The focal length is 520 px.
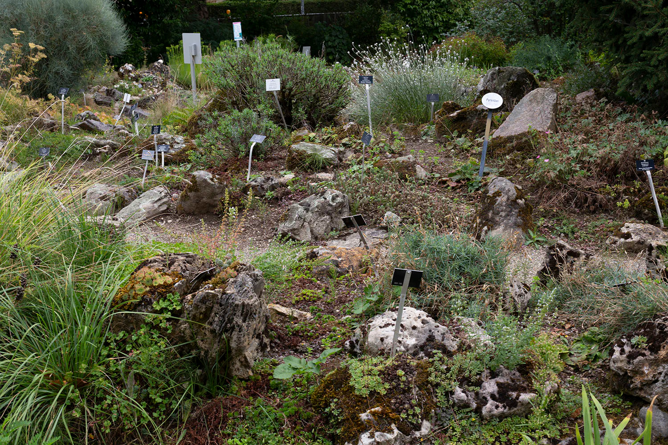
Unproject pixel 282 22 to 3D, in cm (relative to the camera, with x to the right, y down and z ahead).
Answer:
(-172, -668, 1720)

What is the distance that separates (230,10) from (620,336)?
18.2 m

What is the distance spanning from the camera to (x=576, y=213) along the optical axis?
4.88 meters

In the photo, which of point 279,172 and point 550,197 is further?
point 279,172

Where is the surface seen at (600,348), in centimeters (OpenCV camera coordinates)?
(154, 73, 297)

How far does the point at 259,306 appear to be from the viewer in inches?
112

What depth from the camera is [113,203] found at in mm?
4105

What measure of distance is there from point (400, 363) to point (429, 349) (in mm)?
229

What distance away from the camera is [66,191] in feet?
13.5

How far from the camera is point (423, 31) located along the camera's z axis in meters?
16.3

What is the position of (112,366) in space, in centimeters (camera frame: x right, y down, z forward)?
(-106, 69, 247)

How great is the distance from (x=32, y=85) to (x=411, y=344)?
33.2ft

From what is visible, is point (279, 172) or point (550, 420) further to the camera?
point (279, 172)

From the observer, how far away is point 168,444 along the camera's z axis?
7.95 ft

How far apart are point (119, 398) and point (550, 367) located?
6.75 feet

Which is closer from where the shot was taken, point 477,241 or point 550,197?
point 477,241

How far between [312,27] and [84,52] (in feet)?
28.7

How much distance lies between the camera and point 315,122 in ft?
25.0

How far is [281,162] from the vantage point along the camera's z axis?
6.53 m

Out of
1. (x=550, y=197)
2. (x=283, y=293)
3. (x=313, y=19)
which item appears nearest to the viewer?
(x=283, y=293)

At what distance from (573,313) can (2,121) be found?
8.06m

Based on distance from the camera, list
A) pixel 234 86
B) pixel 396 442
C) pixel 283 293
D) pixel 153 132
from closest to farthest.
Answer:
pixel 396 442 < pixel 283 293 < pixel 153 132 < pixel 234 86

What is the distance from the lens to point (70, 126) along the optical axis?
8508 millimetres
